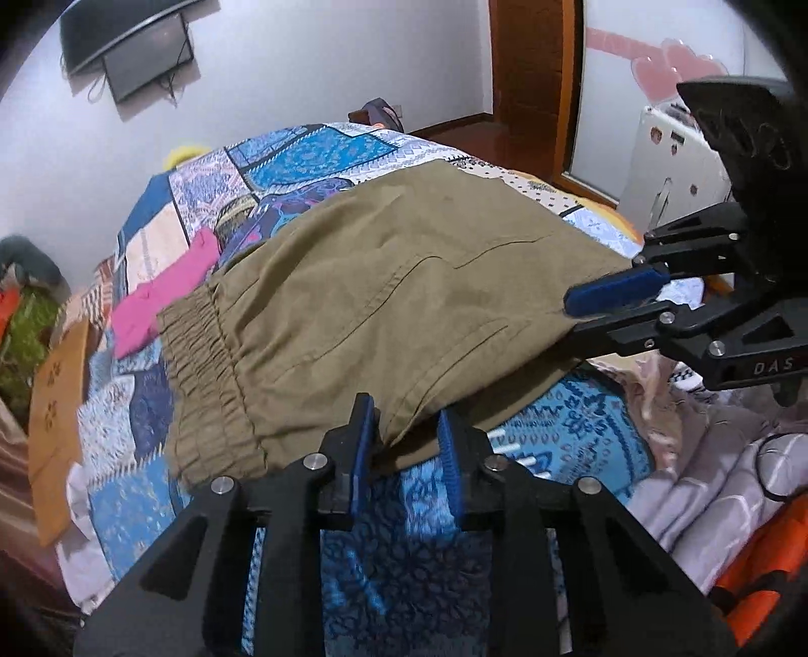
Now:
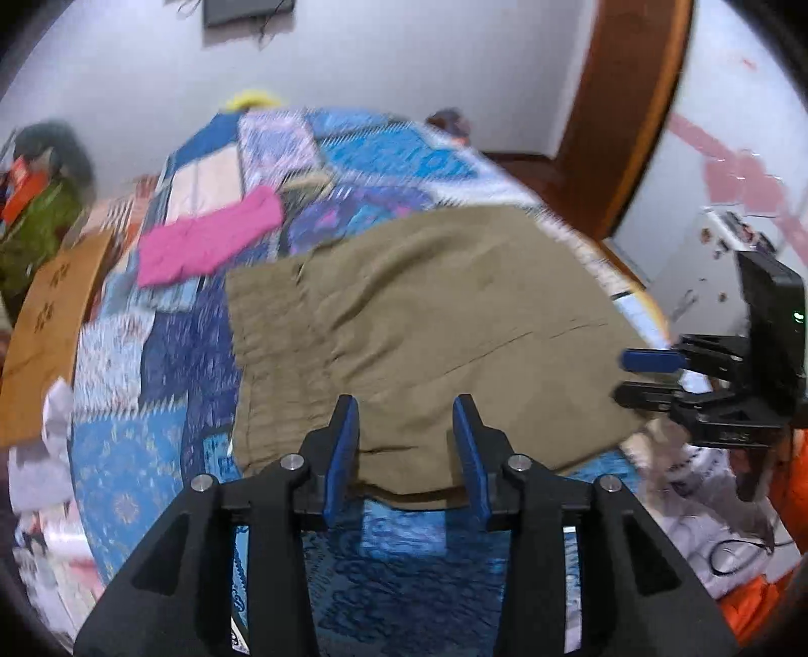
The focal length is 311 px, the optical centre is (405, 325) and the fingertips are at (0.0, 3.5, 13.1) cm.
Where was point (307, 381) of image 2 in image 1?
[221, 384]
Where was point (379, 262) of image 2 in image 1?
[275, 254]
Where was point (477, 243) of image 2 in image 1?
[377, 203]
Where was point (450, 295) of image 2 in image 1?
[345, 260]
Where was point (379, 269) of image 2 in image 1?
[273, 260]
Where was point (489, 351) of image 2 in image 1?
[384, 302]
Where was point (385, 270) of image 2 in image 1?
[279, 259]
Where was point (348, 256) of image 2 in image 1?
[250, 260]
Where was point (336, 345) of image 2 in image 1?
[242, 345]
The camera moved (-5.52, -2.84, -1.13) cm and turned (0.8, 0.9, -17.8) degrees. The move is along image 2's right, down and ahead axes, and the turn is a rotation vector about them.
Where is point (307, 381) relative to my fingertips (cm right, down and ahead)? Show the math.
Same point in image 1: (221, 384)
Lens distortion: too large to triangulate
Estimated depth: about 16.0 cm
Right of the camera: about -5.3 cm
Down from the camera: about 3.0 cm
Offset = (right, down, depth) - fingertips = (-5.3, 3.0, 16.0) - (0.0, 3.5, 13.1) = (-5.3, -0.5, 2.9) cm
Is that point where the fingertips would close? no
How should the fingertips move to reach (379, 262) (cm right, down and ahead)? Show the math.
Same point in image 1: (275, 254)
Lens distortion: too large to triangulate
Estimated depth: about 20.7 cm
Right of the camera = (x - centre x) * depth / focal length = (379 - 405) * 20.7 / 311 = -1.7 cm
Down from the camera = (y - centre y) * depth / focal length = (262 - 325) * 20.7 / 311 = -4.2 cm
Offset = (right, down, depth) - fingertips = (-1.7, -4.2, 20.7) - (0.0, 3.5, 13.1) = (-1.7, -7.7, 7.6) cm
Is that point where the fingertips would close? no
